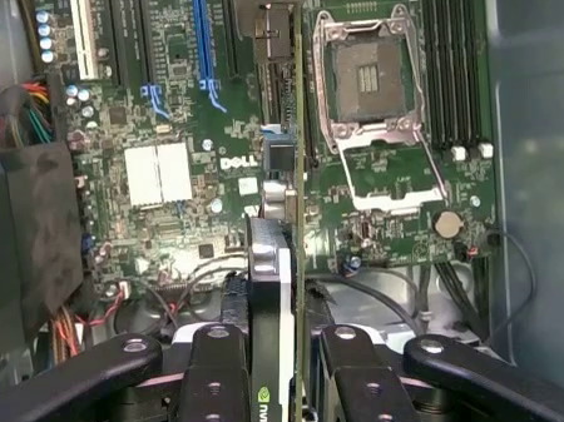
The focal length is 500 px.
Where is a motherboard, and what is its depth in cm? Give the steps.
Pixel: (179, 108)
Edges: (64, 93), (485, 43)
Size in the image = √((485 − 64)² + (93 − 43)²) = 424 px
True size ≈ 30.4 cm
Distance = focal length × true size / size in the image = 500 × 30.4 / 424 = 35.8 cm
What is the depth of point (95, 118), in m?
0.352
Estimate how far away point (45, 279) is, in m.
0.275
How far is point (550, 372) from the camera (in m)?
0.327
